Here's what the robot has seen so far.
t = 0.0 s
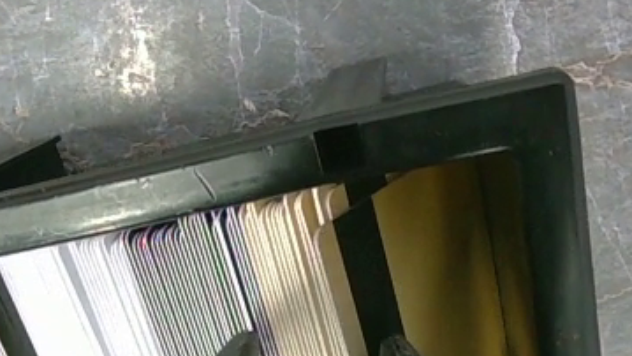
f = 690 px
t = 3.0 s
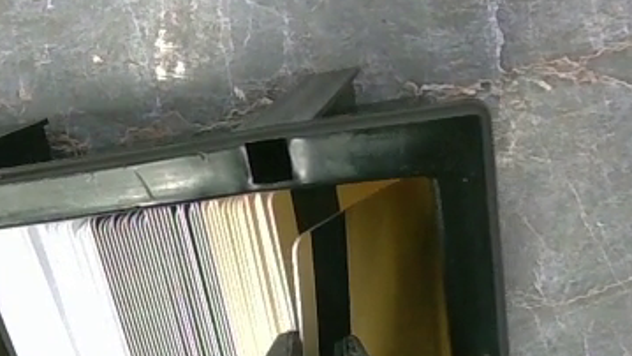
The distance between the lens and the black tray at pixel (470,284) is 123 millimeters.
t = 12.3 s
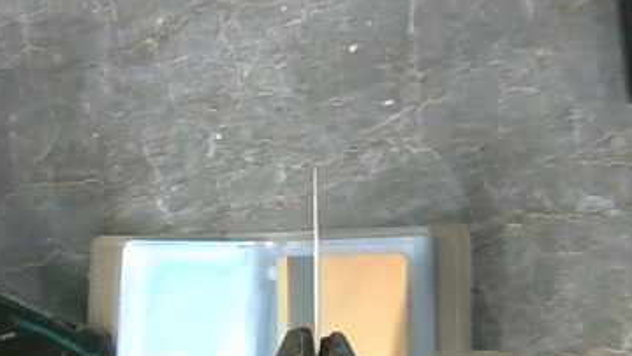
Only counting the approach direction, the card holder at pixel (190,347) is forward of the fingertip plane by 66 millimeters.
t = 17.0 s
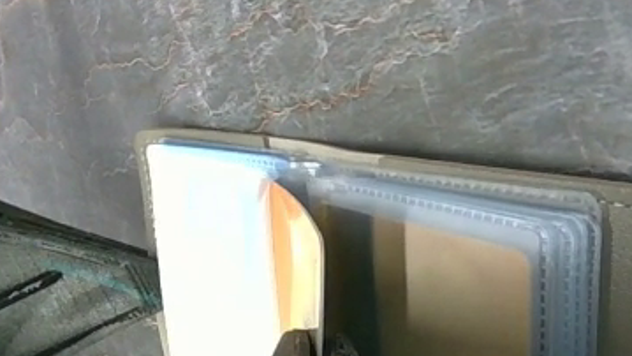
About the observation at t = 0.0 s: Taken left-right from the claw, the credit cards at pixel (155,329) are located 35 millimeters left.
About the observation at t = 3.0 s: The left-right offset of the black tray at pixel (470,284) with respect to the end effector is 28 millimeters right.
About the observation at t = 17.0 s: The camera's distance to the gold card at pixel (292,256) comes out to 162 millimeters.
